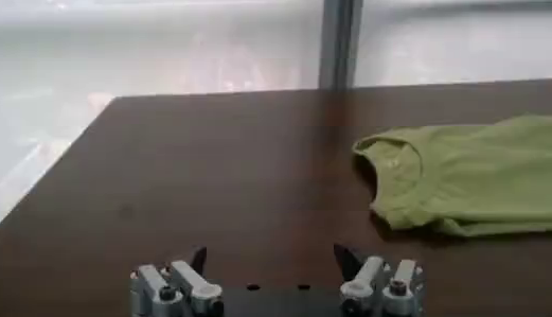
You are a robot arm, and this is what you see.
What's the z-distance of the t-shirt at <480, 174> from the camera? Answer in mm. Estimated at 431 mm.
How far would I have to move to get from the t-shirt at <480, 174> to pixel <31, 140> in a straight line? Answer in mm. It comes to 1037 mm.
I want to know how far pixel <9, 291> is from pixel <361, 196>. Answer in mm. Just about 370 mm.
